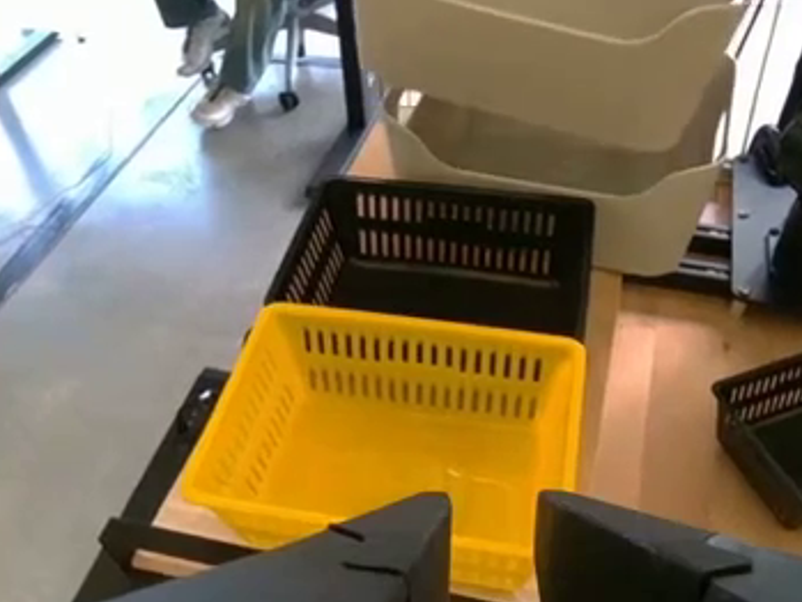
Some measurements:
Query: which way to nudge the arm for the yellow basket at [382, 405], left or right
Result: left
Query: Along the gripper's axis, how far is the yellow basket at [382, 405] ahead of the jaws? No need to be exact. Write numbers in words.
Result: twenty-seven centimetres
